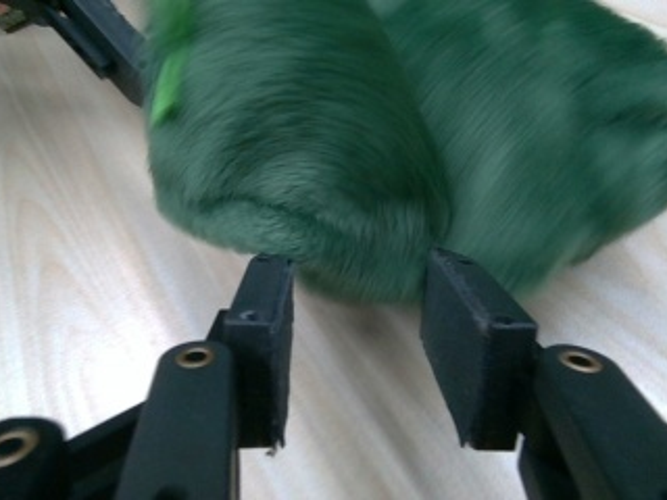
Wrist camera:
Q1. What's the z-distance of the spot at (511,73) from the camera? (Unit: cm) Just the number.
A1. 12.8

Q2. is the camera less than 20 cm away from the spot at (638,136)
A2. Yes

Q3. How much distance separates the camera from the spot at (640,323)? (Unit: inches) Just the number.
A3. 5.7

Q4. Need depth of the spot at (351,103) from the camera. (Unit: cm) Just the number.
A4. 11.8

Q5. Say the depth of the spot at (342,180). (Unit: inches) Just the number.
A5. 4.7

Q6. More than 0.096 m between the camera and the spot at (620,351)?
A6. Yes

